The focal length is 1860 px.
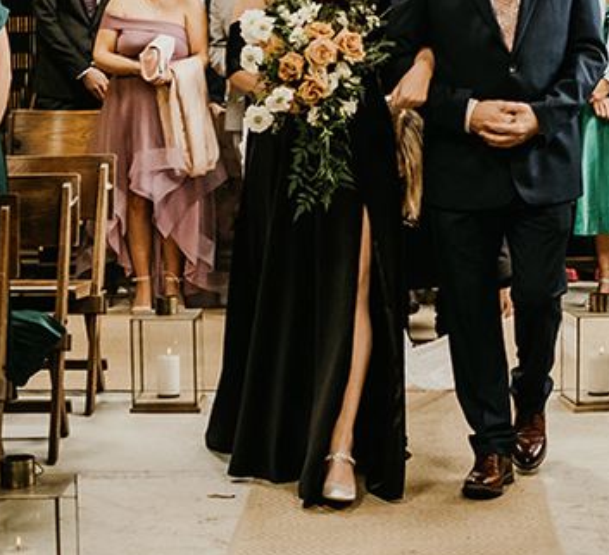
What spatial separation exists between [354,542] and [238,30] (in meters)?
1.63

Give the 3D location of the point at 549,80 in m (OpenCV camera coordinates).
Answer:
(0.70, -0.56, 5.34)

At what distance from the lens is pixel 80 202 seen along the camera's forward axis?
23.4 feet

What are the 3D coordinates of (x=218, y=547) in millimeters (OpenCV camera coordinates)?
(-231, 725, 4972)

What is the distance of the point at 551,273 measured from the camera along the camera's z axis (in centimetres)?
543

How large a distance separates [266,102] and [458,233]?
0.67 metres

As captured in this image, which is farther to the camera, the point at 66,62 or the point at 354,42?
the point at 66,62

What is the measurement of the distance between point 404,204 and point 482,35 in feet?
1.84

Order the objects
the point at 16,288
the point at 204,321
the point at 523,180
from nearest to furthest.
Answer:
1. the point at 523,180
2. the point at 16,288
3. the point at 204,321

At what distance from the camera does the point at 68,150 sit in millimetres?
8729

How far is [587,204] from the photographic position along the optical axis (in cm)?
924

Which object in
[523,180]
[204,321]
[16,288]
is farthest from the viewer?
[204,321]

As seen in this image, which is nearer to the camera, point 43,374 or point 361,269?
point 361,269

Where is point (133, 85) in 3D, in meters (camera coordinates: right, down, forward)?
(-0.84, -0.95, 9.14)

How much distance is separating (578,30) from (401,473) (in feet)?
4.56

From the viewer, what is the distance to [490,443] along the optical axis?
5434 millimetres

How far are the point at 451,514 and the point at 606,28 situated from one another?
4.38 m

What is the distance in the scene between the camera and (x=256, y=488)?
5.64 meters

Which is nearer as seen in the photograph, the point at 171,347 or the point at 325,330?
the point at 325,330

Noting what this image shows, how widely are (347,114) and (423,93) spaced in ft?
0.74

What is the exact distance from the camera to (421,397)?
23.8 ft

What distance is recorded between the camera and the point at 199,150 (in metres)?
9.07

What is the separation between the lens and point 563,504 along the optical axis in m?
5.41
